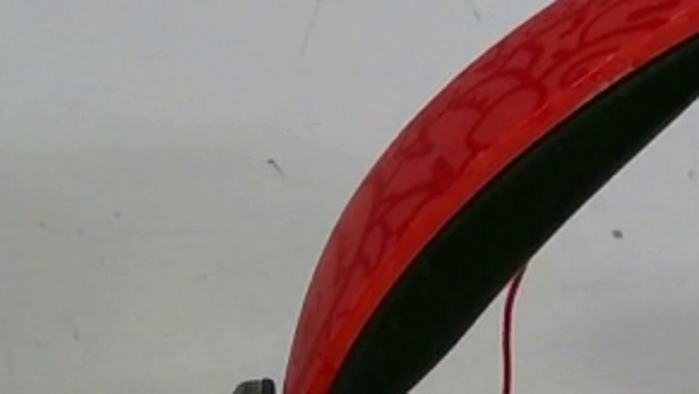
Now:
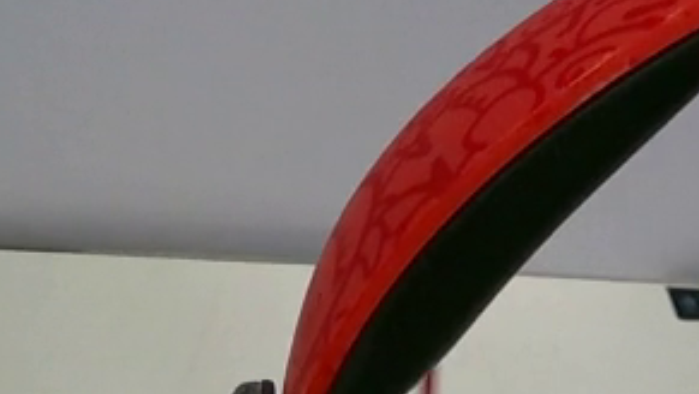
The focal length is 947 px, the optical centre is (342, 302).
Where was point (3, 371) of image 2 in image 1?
[95, 34]
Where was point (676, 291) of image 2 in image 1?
out of view
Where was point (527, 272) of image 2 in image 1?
out of view
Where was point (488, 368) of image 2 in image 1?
hidden
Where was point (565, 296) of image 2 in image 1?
out of view
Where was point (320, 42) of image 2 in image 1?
out of view
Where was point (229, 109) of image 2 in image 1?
out of view
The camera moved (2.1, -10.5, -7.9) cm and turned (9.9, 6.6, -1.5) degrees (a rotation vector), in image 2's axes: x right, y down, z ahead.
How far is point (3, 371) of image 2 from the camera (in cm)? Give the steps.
In image 1: (95, 34)
Lens distortion: small
With the camera's turn undone = (95, 34) rotated by (-9.9, -6.6, 1.5) degrees = (-10, 190)
Shift in y = 190 - 371 = -181 px
Pixels from centre = 190 - 302 = -112 px
Depth = (focal length · move down - pixels from centre · move ahead) / shift = (947 · (-10.5) - (-112) · (-7.9)) / (-181) = (-9943.5 - 884.8) / (-181) = -10828.3 / (-181) = 59.8 cm
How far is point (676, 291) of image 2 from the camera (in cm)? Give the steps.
In image 1: out of view, so can't triangulate
Depth ≈ 84.9 cm
